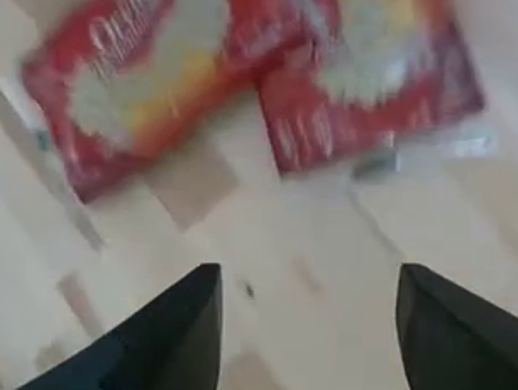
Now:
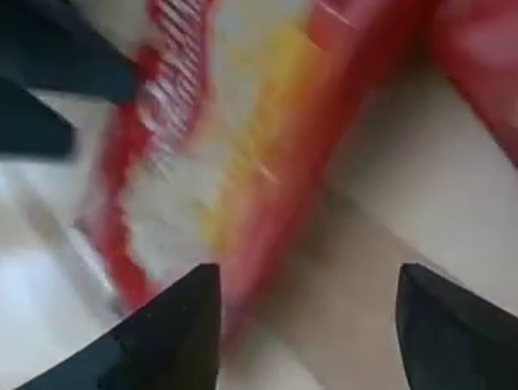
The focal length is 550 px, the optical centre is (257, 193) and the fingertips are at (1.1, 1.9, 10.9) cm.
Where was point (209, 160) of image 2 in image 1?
[135, 84]
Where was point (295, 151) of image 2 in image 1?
[187, 101]
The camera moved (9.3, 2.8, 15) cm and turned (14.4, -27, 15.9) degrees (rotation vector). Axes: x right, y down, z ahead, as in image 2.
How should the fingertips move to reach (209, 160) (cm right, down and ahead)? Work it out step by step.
Match in image 1: (135, 84)
Lens distortion: small
Without the rotation = (135, 84) rotated by (-14.4, 27, -15.9) degrees = (391, 225)
Shift in x = 391 − 209 = 182 px
Pixels from centre = 391 − 257 = 134 px
Depth = (focal length × move right − pixels from centre × move ahead) ÷ shift = (550 × 9.3 − 134 × 15) ÷ 182 = (5115 − 2010) ÷ 182 = 3105 ÷ 182 = 17.1 cm
Right of the camera = (x − centre x) × depth ÷ focal length = (209 − 257) × 17.1 ÷ 550 = -1.5 cm
Down from the camera = (y − centre y) × depth ÷ focal length = (160 − 193) × 17.1 ÷ 550 = -1.0 cm
From the fingertips = (right, down, depth) − fingertips = (-1.5, -1.0, 17.1) − (1.1, 1.9, 10.9) = (-2.6, -2.9, 6.2) cm
Between the fingers? no
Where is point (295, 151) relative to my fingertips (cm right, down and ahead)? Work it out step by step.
Match in image 1: (187, 101)
Lens distortion: small
Without the rotation = (187, 101) rotated by (-14.4, 27, -15.9) degrees = (448, 226)
Shift in x = 448 − 295 = 153 px
Pixels from centre = 448 − 257 = 191 px
Depth = (focal length × move right − pixels from centre × move ahead) ÷ shift = (550 × 9.3 − 191 × 15) ÷ 153 = (5115 − 2865) ÷ 153 = 2250 ÷ 153 = 14.7 cm
Right of the camera = (x − centre x) × depth ÷ focal length = (295 − 257) × 14.7 ÷ 550 = 1.0 cm
Down from the camera = (y − centre y) × depth ÷ focal length = (151 − 193) × 14.7 ÷ 550 = -1.1 cm
From the fingertips = (right, down, depth) − fingertips = (1.0, -1.1, 14.7) − (1.1, 1.9, 10.9) = (-0.1, -3.0, 3.8) cm
Between the fingers? no
